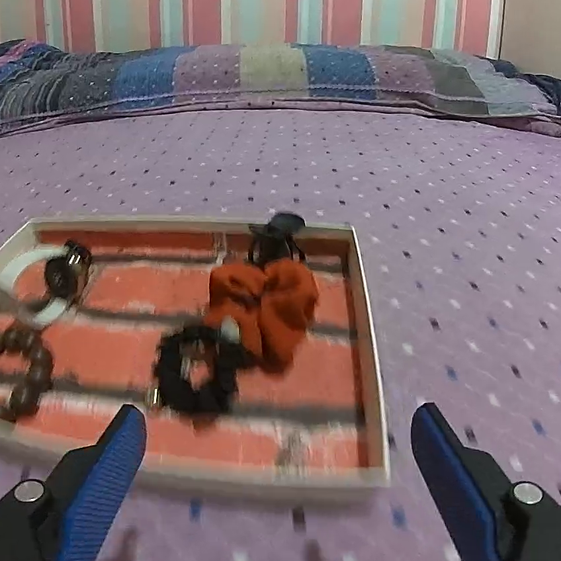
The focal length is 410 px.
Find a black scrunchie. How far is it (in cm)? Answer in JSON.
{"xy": [214, 397], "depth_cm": 22.6}
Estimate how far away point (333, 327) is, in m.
0.301
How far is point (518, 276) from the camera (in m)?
0.352
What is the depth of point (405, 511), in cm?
18.7
